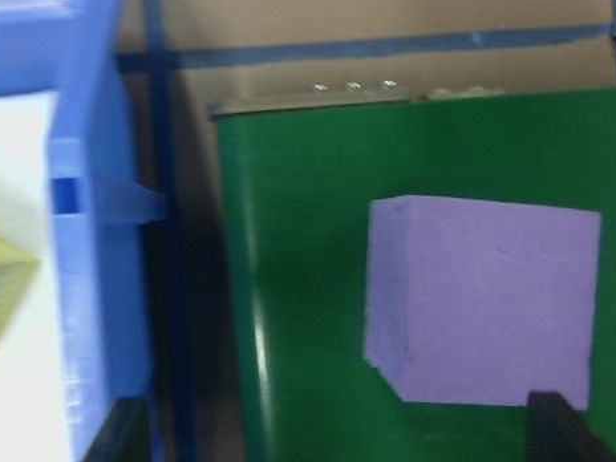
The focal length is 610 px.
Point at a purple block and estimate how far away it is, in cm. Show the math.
Location: (483, 300)
Edges: (367, 297), (593, 307)
Size in the image = sqrt((593 - 367)**2 + (307 - 297)**2) = 226 px
True size ~ 8.5 cm
Distance = focal length * true size / size in the image = 610 * 8.5 / 226 = 22.9 cm
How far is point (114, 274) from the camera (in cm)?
20.1
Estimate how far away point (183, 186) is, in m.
0.308
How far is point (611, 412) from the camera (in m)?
0.238
